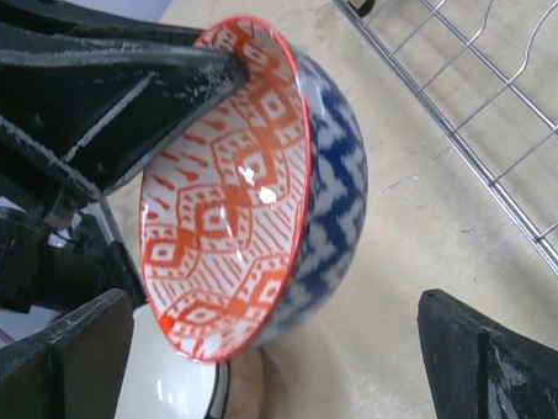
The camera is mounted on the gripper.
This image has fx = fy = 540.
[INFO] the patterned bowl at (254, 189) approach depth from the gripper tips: 6.6 cm
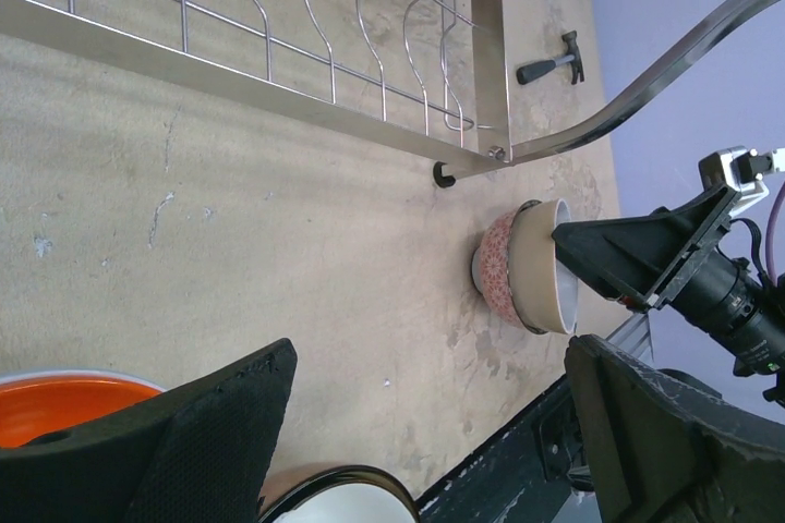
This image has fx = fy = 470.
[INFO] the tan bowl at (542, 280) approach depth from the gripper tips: 14.7 cm
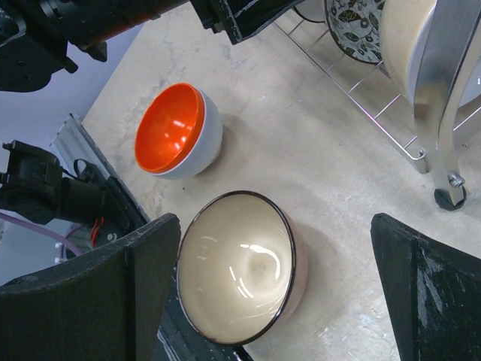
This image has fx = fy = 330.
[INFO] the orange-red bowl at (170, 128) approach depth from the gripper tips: 23.2 cm
